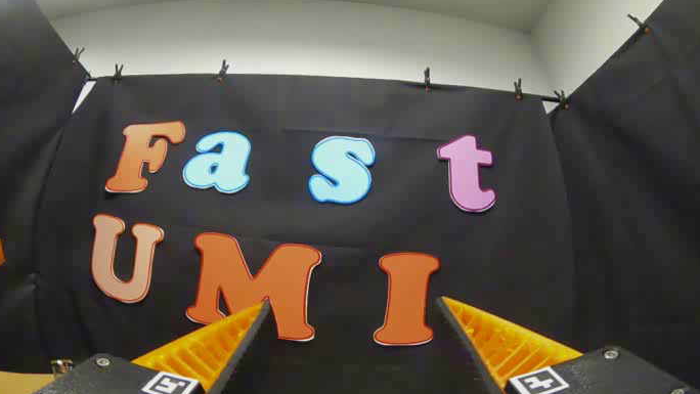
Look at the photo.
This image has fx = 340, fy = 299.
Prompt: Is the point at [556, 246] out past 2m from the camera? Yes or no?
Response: no

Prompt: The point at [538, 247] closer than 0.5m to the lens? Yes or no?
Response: no

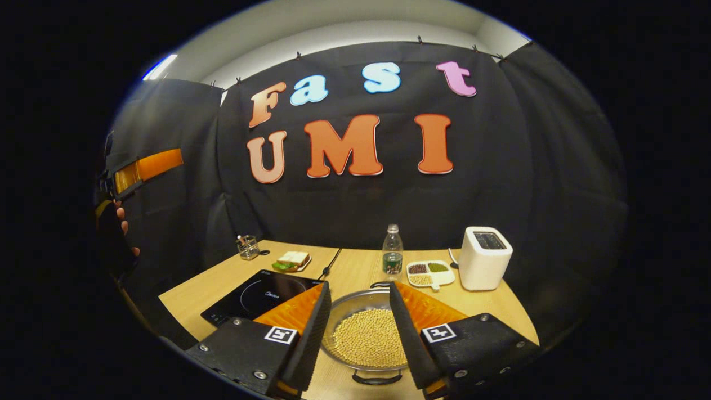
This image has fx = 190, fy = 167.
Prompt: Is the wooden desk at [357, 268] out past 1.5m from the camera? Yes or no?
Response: no

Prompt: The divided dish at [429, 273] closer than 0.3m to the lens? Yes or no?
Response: no

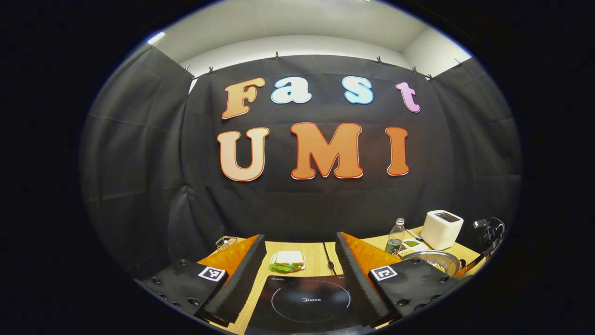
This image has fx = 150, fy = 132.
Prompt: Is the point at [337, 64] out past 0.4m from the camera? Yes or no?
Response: yes

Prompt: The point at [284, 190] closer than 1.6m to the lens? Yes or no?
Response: yes

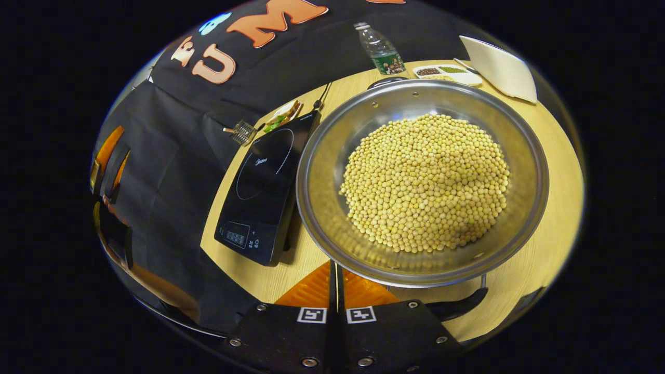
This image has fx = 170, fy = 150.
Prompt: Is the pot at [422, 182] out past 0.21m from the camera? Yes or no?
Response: no

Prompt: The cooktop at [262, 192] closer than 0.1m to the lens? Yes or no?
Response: no

